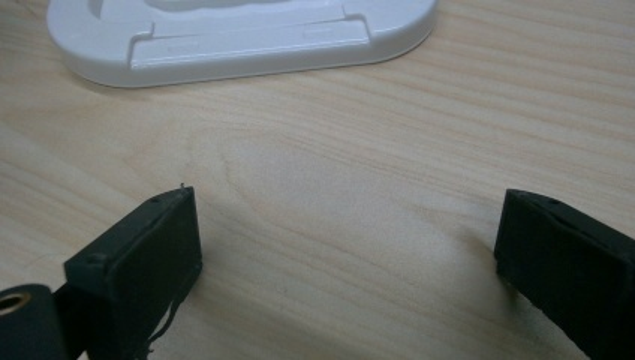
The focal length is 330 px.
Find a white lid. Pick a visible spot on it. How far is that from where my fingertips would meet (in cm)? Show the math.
Where the fingertips would meet: pixel (342, 198), depth ≈ 11.2 cm
White lid: pixel (134, 42), depth ≈ 12.7 cm
Ahead = object depth - fingertip depth = 12.7 - 11.2 = 1.5 cm
Right of the fingertips ≈ -8.1 cm
Down from the fingertips ≈ -6.0 cm
Straight-line distance = sqrt(ahead^2 + right^2 + down^2) = sqrt(1.5^2 + (-8.1)^2 + (-6.0)^2) = 10.2 cm
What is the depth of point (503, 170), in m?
0.112
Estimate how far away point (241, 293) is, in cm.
9.3
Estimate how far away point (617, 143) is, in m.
0.117
